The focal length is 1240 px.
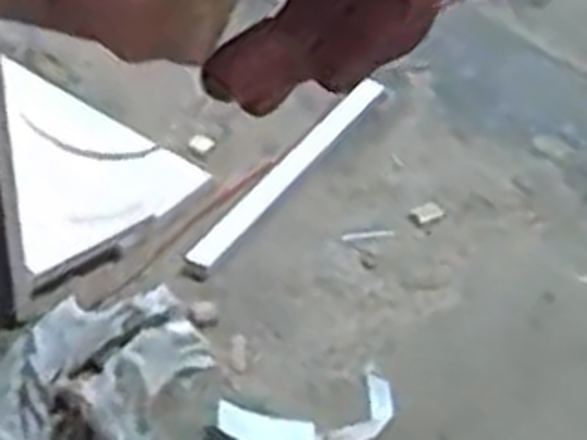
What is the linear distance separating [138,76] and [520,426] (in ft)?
2.150

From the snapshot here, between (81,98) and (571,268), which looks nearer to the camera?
(571,268)

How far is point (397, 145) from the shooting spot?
1.579 metres

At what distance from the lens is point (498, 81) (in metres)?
1.735

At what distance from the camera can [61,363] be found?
1.218 metres

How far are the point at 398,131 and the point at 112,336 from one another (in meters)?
0.535

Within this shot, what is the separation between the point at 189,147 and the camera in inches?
60.21

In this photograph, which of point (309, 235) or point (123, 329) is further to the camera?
point (309, 235)

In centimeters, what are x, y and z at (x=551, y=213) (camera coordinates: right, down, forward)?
(31.1, -0.8, 150.0)

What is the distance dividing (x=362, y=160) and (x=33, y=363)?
53.0 cm

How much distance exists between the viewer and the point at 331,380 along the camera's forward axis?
128.1cm

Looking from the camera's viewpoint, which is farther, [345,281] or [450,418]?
[345,281]

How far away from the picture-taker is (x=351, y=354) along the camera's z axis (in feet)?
4.290

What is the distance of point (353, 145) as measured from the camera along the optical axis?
1579 millimetres

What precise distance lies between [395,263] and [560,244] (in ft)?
0.654

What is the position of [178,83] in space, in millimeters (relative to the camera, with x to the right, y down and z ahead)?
(-144, -172, 1555)

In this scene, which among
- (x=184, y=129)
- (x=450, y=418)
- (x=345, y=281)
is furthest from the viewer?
(x=184, y=129)

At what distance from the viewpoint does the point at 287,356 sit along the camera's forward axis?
1.299 meters

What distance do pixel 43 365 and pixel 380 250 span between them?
0.420m

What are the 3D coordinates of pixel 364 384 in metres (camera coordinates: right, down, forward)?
(0.072, 0.167, 1.274)

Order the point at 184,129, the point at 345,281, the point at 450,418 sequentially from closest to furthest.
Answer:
the point at 450,418 < the point at 345,281 < the point at 184,129

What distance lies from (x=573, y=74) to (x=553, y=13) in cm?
19.7

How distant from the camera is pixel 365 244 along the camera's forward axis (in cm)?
143.9
